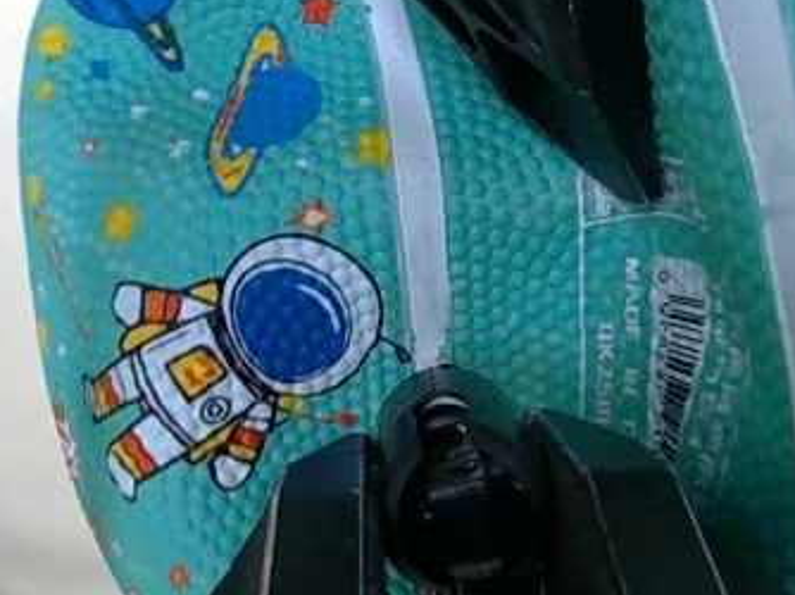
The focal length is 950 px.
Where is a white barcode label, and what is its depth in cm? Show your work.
Pixel: (679, 291)
Endpoints: (677, 456), (682, 260)
Apparent size = √((682 - 677)² + (456 - 260)²) = 196 px
True size ≈ 2.0 cm
Distance = focal length × true size / apparent size = 950 × 2.0 / 196 = 9.7 cm
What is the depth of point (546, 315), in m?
0.108
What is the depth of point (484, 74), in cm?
10.6
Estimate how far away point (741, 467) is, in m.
0.089
